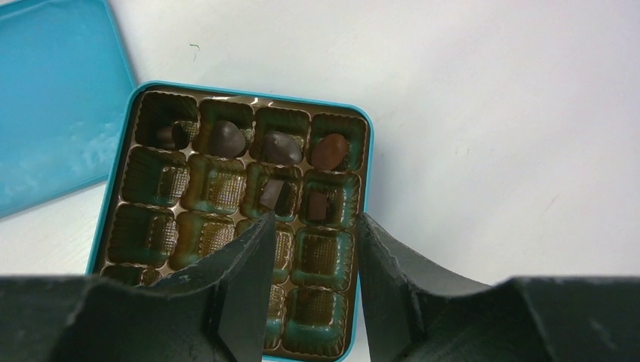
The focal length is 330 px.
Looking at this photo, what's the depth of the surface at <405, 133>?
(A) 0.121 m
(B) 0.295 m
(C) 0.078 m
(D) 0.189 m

B

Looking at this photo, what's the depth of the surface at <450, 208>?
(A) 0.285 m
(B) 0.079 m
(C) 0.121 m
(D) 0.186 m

A

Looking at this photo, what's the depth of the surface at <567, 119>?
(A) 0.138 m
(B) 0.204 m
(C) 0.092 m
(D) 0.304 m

D

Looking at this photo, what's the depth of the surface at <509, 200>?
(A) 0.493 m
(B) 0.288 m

B

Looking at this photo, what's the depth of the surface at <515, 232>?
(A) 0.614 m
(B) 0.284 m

B

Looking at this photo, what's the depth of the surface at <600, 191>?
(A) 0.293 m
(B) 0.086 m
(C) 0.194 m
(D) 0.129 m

A

